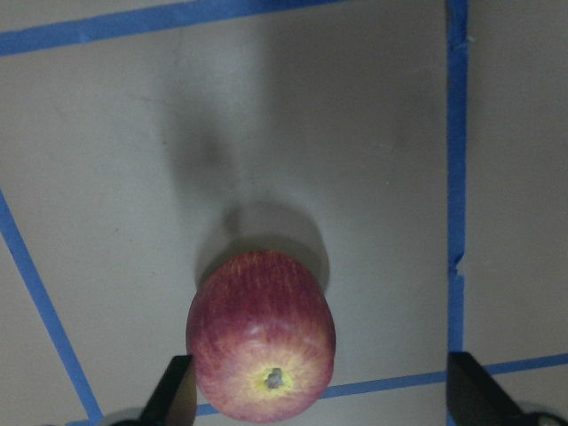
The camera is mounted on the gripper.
Prompt: Which one is more in the foreground, the red apple at (261, 336) or the point at (554, 275)?
Response: the red apple at (261, 336)

Prompt: Please estimate how far the red apple at (261, 336) lies from the point at (496, 408).
Response: approx. 3.8 in

Prompt: Measure the straight-line distance from the point at (554, 275) to the point at (207, 181).
Response: approx. 8.1 in

Prompt: What is the range offset of the point at (165, 318) behind the point at (327, 115)?
Response: approx. 1.7 in

Prompt: Going by depth from the camera, is the point at (496, 408) the nearer one relative to the point at (423, 60)? (Y/N)
Response: Y

Prompt: camera to the point at (207, 181) distance pls
Response: approx. 8.2 in

